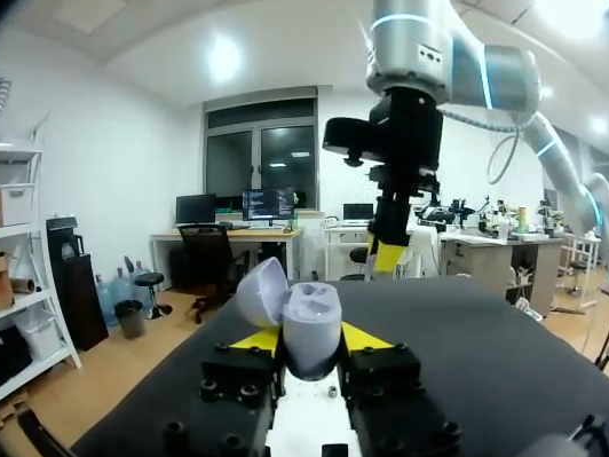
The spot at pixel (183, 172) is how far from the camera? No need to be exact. 297 centimeters
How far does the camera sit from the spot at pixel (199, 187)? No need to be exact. 320 centimeters
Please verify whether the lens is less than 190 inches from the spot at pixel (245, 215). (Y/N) Y
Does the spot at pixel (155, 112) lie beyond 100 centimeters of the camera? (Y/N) Y
